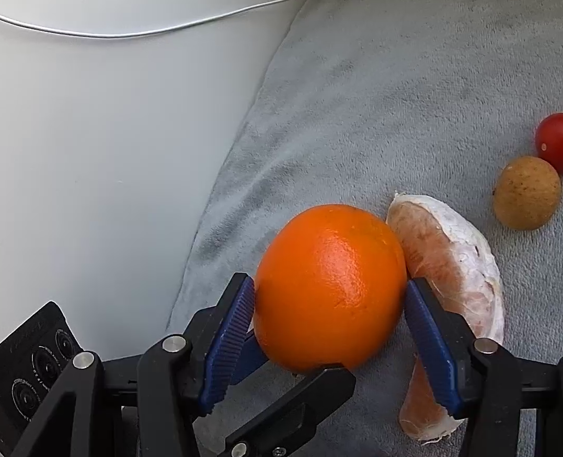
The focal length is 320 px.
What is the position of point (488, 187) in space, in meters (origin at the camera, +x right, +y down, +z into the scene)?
(0.088, -0.016, 0.116)

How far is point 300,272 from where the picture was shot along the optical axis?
0.113 meters

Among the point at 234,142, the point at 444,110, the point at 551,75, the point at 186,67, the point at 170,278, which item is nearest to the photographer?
the point at 551,75

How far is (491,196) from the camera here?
0.115 m

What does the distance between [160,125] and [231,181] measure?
7.5 centimetres

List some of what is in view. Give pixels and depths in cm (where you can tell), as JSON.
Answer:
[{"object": "white cable", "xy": [115, 36]}, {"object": "peeled citrus segment", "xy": [449, 268], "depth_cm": 10.5}, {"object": "white tabletop", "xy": [62, 132], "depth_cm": 19.2}, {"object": "large orange", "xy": [329, 283], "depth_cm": 10.8}, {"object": "brown round fruit", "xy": [526, 193], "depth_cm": 8.8}, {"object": "grey towel", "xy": [428, 54], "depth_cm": 14.5}]

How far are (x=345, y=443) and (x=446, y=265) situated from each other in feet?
0.350

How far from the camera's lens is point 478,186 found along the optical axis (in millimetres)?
120

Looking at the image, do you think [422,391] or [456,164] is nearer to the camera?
[422,391]

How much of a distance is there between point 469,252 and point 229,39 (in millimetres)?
239

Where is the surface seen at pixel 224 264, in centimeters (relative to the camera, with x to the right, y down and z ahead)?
(-4.3, 2.7, 23.8)

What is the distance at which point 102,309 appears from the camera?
0.267m

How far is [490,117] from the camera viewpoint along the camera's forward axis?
0.386 ft

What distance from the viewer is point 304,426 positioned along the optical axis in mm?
97

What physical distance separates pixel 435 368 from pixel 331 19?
0.244m

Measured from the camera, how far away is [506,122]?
0.112 metres

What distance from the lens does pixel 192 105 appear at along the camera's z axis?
0.243 metres

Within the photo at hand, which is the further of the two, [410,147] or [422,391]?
[410,147]
